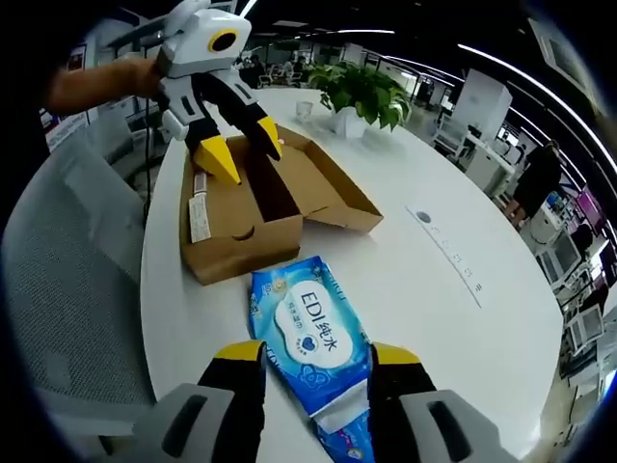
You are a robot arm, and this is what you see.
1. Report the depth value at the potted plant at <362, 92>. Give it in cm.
49.8
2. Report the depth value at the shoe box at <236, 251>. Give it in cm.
23.7
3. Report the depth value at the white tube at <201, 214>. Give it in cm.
25.8
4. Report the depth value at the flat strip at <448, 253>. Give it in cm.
38.5
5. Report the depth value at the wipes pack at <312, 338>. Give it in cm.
21.3
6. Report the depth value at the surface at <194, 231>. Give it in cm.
23.7
